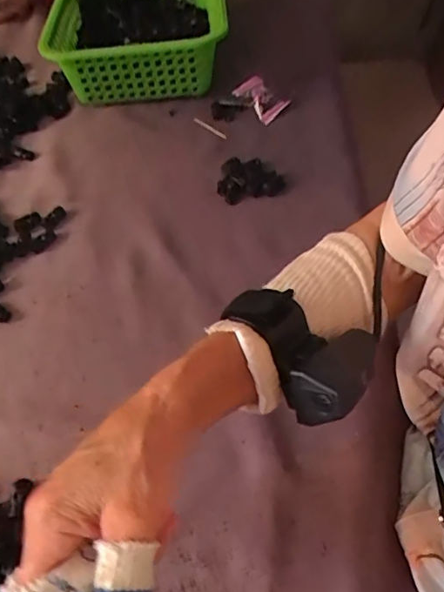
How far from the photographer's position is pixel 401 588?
30.4 centimetres

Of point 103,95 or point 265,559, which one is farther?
point 103,95

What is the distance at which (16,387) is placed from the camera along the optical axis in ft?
1.365

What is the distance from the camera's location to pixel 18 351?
0.439m

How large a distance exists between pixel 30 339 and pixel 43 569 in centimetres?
26.2

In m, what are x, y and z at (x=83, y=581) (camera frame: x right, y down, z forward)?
(-0.060, 0.124, 0.215)

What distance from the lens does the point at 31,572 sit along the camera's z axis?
21.3 cm

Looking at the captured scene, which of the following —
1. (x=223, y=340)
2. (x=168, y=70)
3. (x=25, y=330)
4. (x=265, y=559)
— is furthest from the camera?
(x=168, y=70)

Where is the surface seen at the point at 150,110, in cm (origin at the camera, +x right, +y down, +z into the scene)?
(-9.1, -23.5, 68.9)

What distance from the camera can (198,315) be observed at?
49.4cm

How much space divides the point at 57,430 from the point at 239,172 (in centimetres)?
33.2

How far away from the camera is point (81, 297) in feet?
1.605

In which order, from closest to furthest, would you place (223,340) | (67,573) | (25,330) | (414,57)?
1. (67,573)
2. (223,340)
3. (25,330)
4. (414,57)

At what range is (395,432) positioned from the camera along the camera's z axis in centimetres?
37.0

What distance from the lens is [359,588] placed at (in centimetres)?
30.5

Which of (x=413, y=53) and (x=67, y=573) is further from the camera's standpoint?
(x=413, y=53)

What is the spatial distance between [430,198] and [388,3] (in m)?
1.361

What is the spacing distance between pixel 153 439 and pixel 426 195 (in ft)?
0.668

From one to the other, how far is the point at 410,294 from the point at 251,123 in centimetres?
38.8

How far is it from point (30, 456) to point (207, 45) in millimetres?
508

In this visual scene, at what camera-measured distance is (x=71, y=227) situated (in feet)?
1.757

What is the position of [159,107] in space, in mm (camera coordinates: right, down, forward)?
(-79, -237, 688)

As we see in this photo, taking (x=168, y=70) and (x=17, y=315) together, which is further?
(x=168, y=70)
